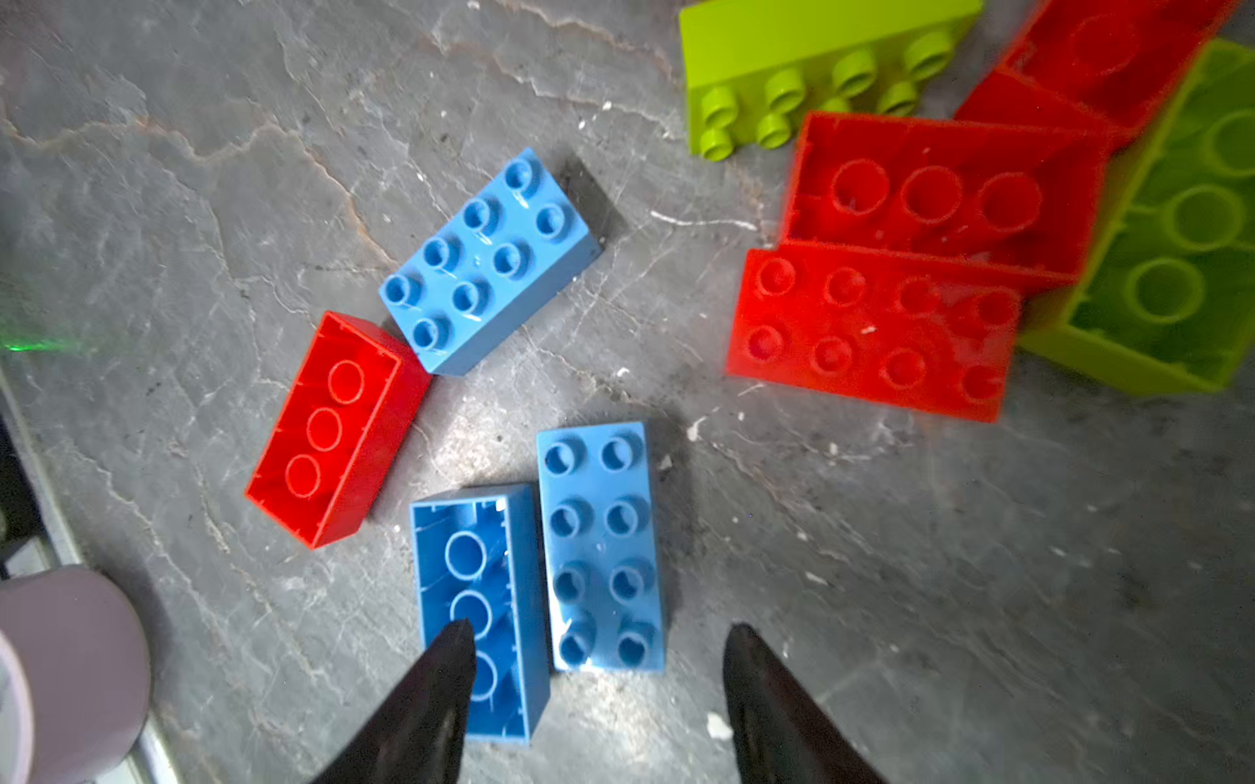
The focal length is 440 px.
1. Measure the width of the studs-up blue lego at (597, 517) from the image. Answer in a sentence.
The studs-up blue lego at (597, 517) is approximately 3.1 centimetres in width.
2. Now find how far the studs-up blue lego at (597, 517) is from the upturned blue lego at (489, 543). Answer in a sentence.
The distance separating the upturned blue lego at (489, 543) and the studs-up blue lego at (597, 517) is roughly 3.4 centimetres.
